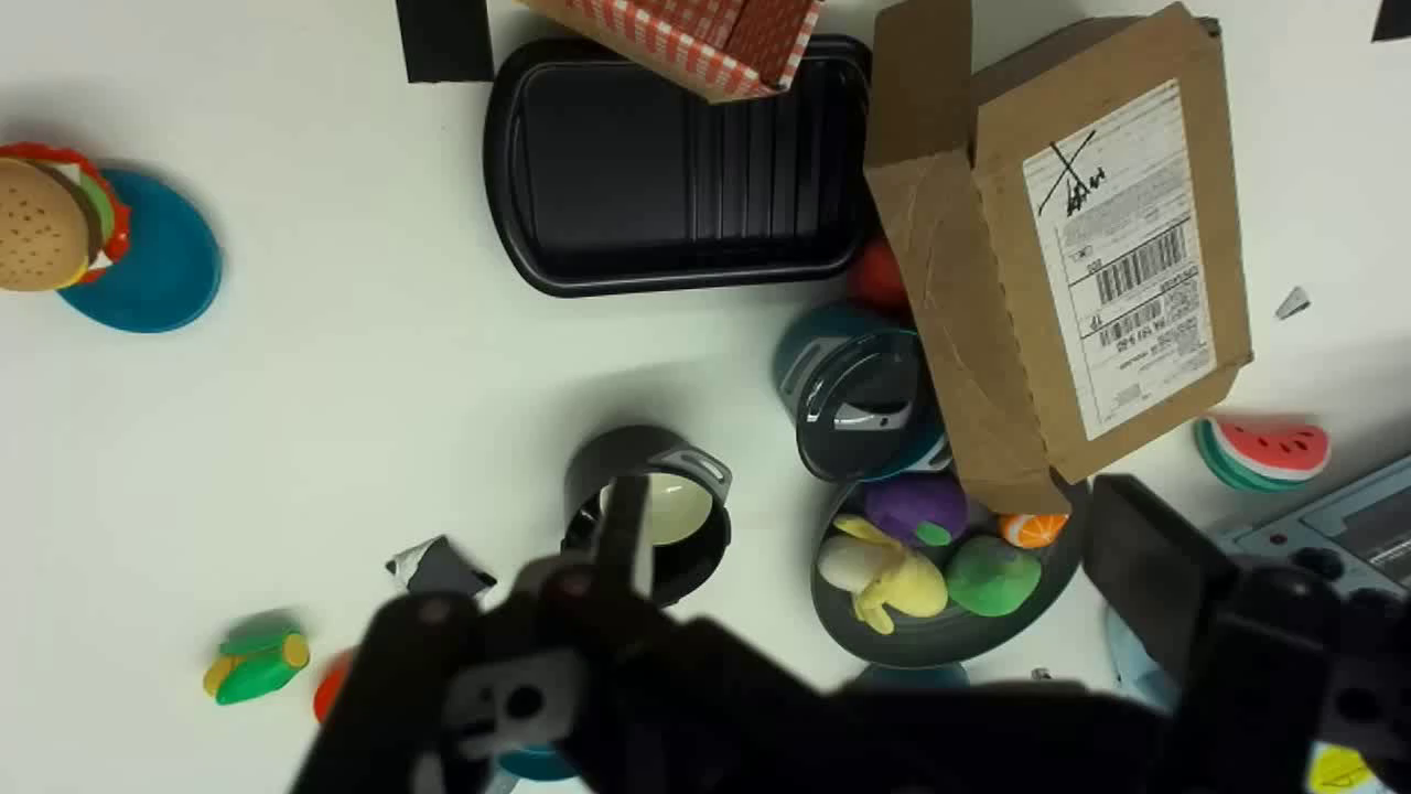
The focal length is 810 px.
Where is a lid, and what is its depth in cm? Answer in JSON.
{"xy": [864, 415], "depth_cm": 51.0}
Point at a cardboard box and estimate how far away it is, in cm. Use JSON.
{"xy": [1051, 163], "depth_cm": 43.6}
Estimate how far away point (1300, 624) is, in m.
0.104
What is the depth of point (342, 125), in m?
0.469
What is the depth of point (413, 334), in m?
0.536
